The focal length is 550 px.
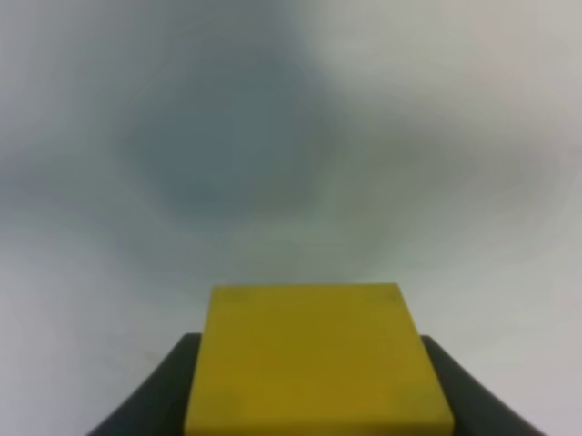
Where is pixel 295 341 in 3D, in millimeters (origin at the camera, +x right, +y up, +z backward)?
(0, -21, -97)

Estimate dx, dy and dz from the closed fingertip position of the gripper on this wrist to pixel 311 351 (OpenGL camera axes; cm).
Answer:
(-0.1, 0.8, 2.9)

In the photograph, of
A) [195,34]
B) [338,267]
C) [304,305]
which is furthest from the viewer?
[338,267]

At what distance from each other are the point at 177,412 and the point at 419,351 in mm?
42

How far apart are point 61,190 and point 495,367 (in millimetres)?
137

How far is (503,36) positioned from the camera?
0.439 ft

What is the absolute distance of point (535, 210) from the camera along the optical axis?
0.501ft

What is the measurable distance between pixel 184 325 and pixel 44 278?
4.1 centimetres

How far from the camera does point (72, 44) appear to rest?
0.13 meters

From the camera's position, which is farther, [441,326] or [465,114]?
[441,326]

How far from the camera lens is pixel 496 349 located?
171 mm

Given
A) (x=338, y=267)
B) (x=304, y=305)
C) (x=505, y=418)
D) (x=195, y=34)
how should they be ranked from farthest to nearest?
(x=338, y=267) → (x=195, y=34) → (x=304, y=305) → (x=505, y=418)

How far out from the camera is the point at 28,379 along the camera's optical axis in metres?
0.17

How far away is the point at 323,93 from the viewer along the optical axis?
137mm

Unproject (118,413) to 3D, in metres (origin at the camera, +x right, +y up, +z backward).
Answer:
(-0.028, -0.031, -0.088)

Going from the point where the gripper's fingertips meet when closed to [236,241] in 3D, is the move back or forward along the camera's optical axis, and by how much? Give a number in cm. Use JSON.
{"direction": "forward", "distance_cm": 3.0}

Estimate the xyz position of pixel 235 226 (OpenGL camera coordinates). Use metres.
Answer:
(-0.016, -0.001, -0.152)

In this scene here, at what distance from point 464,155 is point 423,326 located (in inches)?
2.10

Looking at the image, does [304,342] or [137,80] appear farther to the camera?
[137,80]

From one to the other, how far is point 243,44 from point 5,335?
0.11 meters

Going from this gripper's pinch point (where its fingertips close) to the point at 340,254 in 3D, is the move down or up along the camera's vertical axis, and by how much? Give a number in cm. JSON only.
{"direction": "up", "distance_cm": 2.1}

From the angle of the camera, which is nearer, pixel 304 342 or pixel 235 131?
pixel 304 342

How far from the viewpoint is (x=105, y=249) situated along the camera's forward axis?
15.3cm

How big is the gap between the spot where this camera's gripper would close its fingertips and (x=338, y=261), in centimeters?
3.9

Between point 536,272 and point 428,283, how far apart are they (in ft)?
0.10

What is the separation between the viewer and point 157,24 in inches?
5.09

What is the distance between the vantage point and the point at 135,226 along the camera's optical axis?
15.1cm
